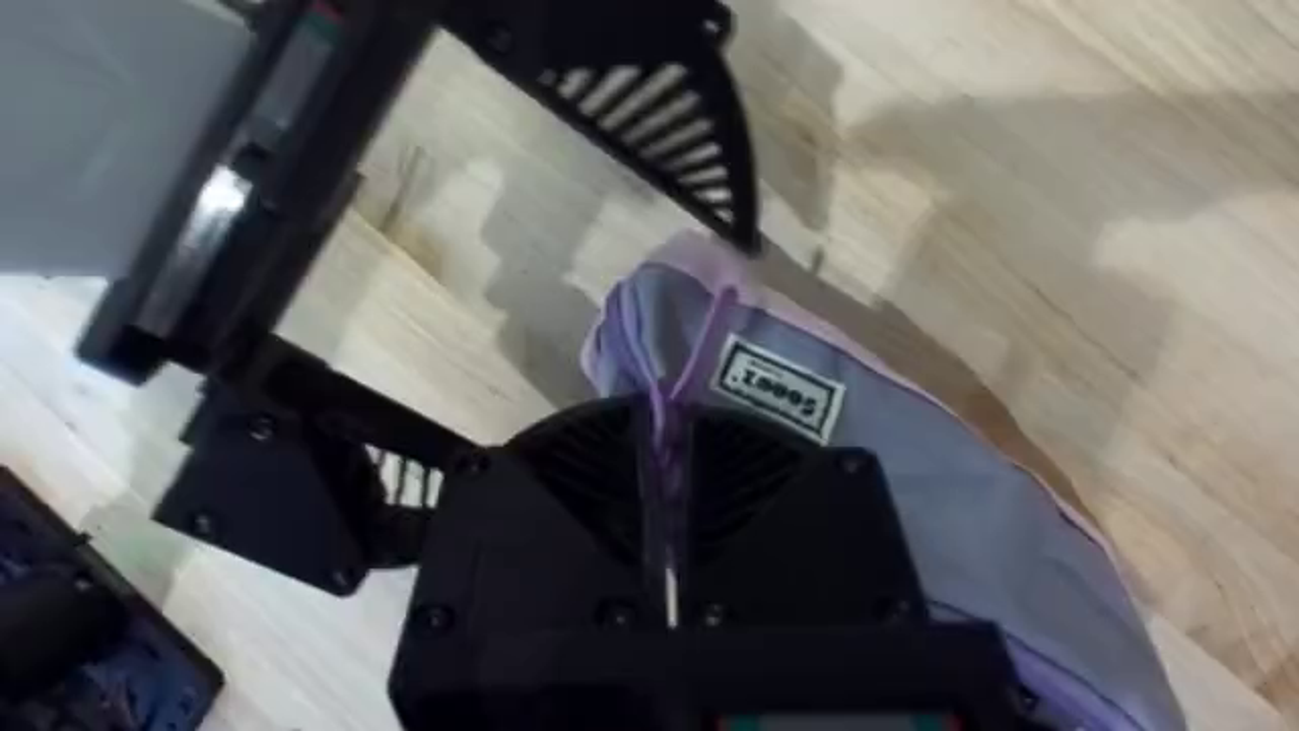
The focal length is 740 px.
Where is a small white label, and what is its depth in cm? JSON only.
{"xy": [796, 396], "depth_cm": 22.4}
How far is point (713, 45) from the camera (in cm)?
17.9
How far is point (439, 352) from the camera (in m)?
0.35
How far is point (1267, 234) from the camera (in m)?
0.25
